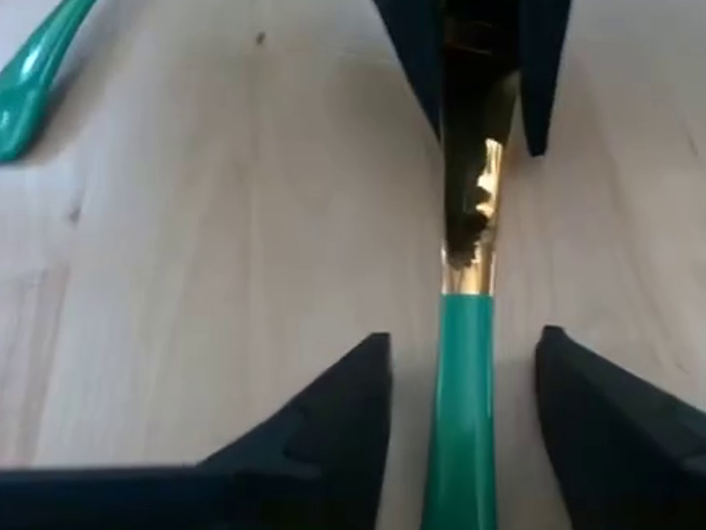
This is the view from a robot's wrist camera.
Is the slim green handle at (467,383) less than 7.9 inches from the camera? Return JSON. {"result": true}
How far is it from the surface at (199,17) over to the slim green handle at (467,383), in inches? Return JSON. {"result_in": 5.6}
Find the real distance, not the image one, between the surface at (259,224) and the surface at (335,260). Give it in inches. Return JSON. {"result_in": 0.9}
I need to know: is the surface at (199,17) nearer the camera than the surface at (259,224) is? Return JSON. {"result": false}
The surface at (335,260) vs the surface at (38,119), which is nearer the lens? Return JSON. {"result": "surface at (335,260)"}
Distance from camera to the surface at (353,57) minus distance to the surface at (447,329): what is it, in inches? Return JSON. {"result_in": 1.8}
Where along the depth axis is the surface at (384,107), counting from the camera, in inches? Return JSON. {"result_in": 5.5}
